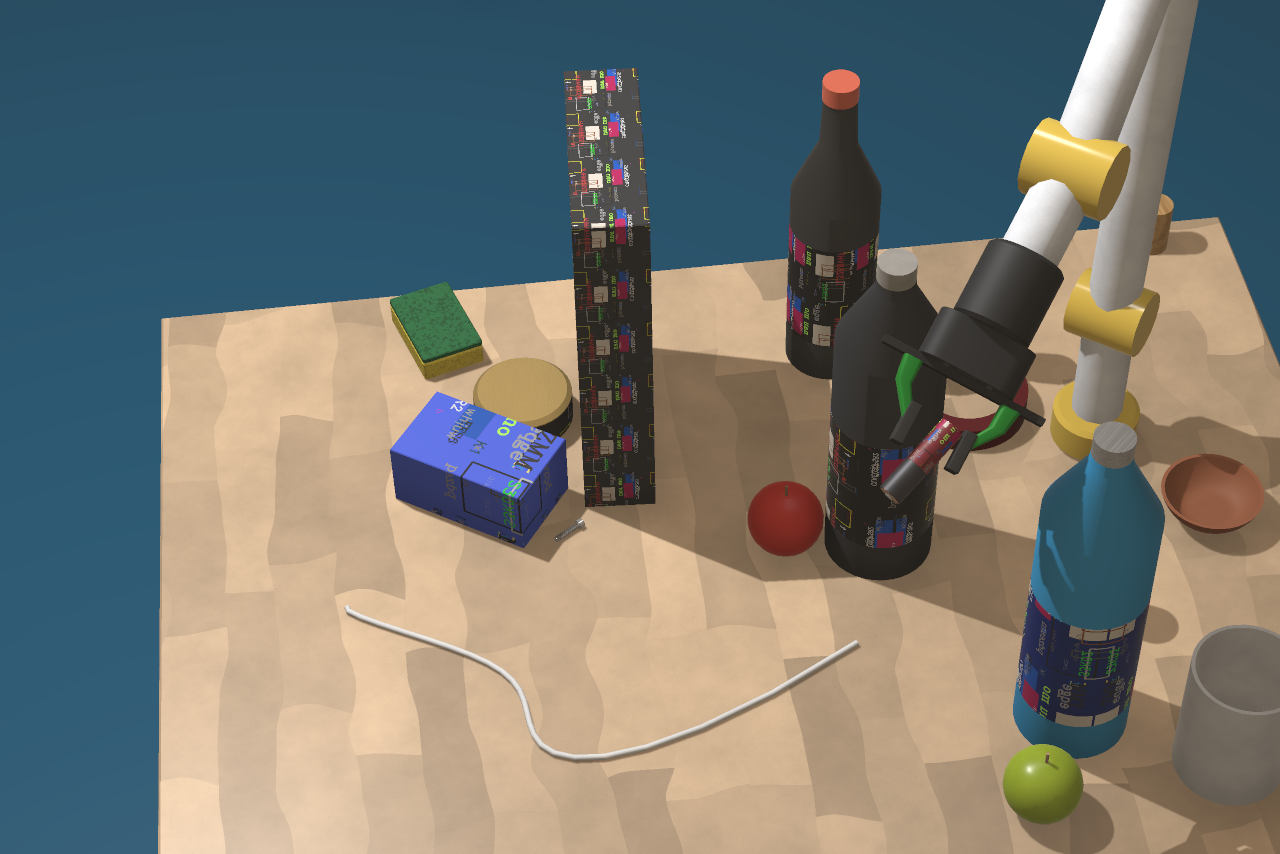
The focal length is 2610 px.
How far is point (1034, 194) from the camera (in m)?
1.810
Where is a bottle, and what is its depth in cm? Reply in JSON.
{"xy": [868, 423], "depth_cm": 199.8}
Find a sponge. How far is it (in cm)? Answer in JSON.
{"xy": [436, 330], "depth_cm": 229.9}
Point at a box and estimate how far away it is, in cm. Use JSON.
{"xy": [611, 285], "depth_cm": 200.5}
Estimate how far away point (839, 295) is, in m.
2.214
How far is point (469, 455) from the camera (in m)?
2.147
